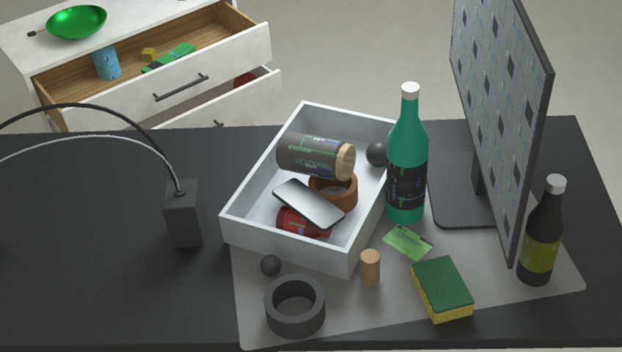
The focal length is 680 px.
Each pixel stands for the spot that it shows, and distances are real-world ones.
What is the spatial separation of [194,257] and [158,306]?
0.12 meters

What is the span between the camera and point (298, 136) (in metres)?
1.34

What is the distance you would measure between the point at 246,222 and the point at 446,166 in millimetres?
450

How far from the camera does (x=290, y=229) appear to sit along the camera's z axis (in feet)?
4.23

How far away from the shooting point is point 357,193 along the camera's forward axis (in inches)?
53.35

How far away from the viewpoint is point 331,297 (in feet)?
3.95

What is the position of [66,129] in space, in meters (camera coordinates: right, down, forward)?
(-0.633, -0.121, 1.752)

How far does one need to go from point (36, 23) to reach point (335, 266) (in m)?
1.29

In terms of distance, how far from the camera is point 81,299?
4.055 ft

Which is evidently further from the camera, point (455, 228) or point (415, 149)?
point (455, 228)

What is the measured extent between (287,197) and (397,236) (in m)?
0.22

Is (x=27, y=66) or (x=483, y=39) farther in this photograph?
(x=27, y=66)

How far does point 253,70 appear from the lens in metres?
2.13

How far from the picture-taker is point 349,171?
1.33 metres

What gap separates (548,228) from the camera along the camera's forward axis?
1.09 meters

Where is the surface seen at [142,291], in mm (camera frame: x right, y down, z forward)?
(-309, 212, 1241)

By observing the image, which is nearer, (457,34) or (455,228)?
(455,228)
